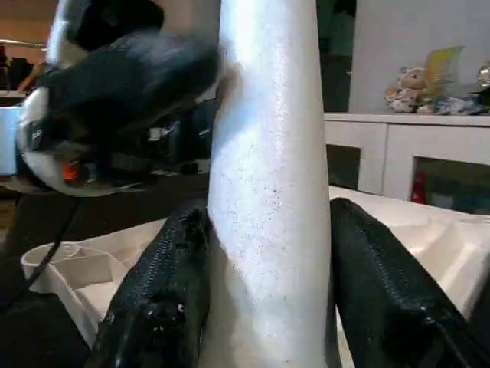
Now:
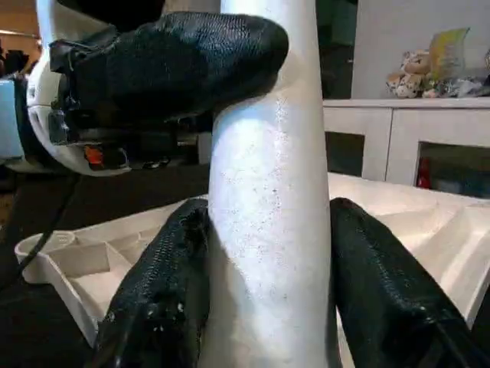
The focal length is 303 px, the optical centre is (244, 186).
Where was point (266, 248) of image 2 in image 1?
moved
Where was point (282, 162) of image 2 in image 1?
moved
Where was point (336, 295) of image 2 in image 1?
on the gripper
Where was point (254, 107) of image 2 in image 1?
moved
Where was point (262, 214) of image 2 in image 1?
moved
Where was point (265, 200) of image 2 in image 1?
moved
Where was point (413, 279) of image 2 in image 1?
on the gripper
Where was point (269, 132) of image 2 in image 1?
moved
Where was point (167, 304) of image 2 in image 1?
on the gripper
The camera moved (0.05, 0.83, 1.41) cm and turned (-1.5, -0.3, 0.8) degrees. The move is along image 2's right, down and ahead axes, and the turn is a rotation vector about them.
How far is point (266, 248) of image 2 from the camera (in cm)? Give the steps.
Same point in image 1: it moved, so can't triangulate
Depth by eye ≈ 8.4 cm
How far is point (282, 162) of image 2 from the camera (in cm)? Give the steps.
Same point in image 1: it moved, so can't triangulate
Depth by eye ≈ 9.1 cm
